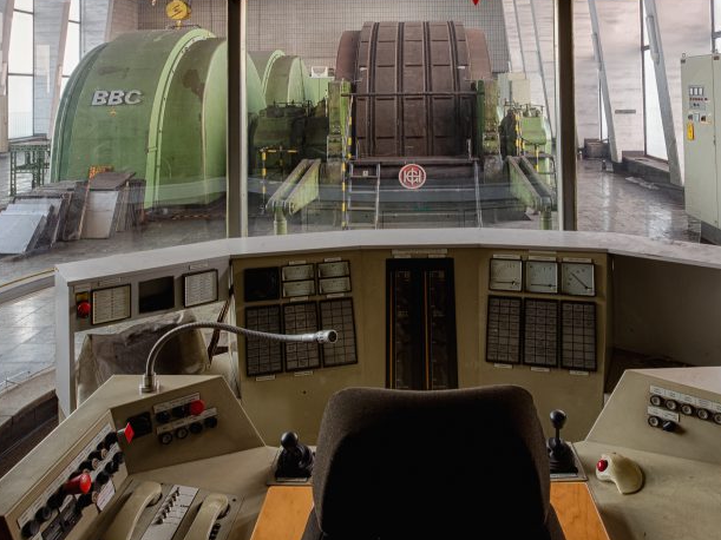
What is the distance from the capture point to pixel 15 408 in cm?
420

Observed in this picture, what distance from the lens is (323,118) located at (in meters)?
5.75

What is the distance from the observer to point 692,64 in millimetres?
4813

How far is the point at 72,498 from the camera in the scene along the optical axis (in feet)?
6.01

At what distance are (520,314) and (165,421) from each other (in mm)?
1586

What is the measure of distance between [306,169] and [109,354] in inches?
108

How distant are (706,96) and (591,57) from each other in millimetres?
842

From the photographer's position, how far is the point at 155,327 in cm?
312

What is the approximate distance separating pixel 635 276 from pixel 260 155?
2.73m

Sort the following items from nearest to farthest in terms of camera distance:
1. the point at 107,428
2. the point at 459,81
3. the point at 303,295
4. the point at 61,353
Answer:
the point at 107,428, the point at 61,353, the point at 303,295, the point at 459,81

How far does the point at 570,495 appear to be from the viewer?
1.88 metres

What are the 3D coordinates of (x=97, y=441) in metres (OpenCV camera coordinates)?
(-0.69, 0.45, 2.02)

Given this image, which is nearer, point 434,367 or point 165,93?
point 434,367

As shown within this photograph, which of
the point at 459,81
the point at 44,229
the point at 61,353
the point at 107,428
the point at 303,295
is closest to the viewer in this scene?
the point at 107,428

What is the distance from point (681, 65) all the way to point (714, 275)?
263 cm

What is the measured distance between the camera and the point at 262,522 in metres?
1.84

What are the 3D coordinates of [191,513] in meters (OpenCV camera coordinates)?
(-0.43, 0.63, 1.97)

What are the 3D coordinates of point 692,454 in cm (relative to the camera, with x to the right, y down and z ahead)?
(97, 54, 212)

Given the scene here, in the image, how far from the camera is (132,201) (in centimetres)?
536

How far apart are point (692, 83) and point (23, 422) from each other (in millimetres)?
4565

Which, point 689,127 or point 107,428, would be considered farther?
point 689,127

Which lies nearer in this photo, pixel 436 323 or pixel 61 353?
pixel 61 353

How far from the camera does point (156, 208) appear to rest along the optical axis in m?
5.36
